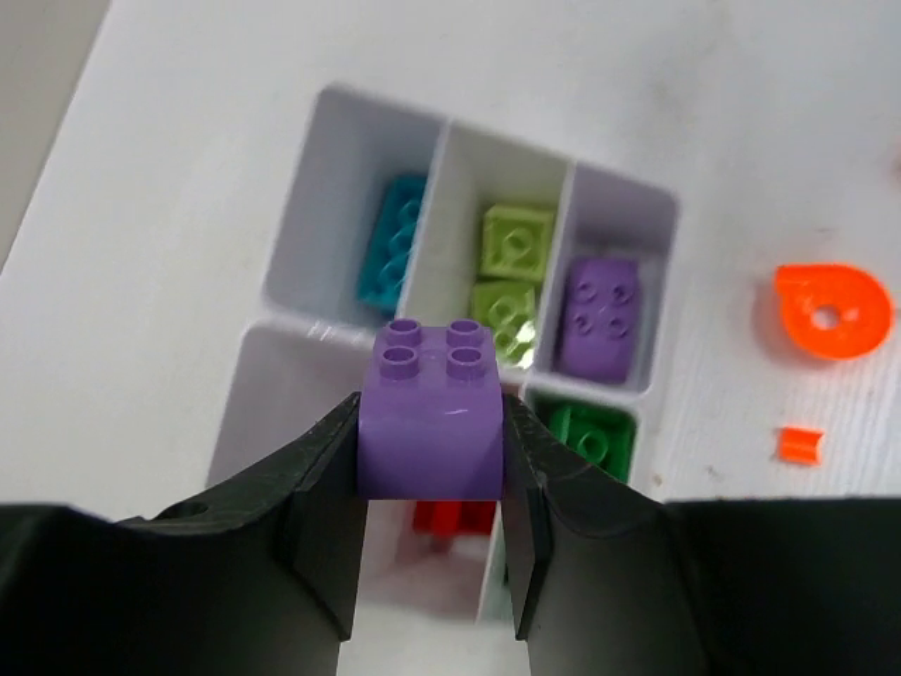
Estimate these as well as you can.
### Next: the white six-compartment tray at (444,141) or the purple lego brick at (430,385), which is closer to the camera?
purple lego brick

### What depth does the camera see the cyan brick at (392,244) at (cm)?
26.8

### What's the minimum gripper opening that fits around the purple lego brick at (430,385) (cm)?
3.1

### Give the depth of the green brick at (591,435) relative to the camera. (Unit: cm)
24.2

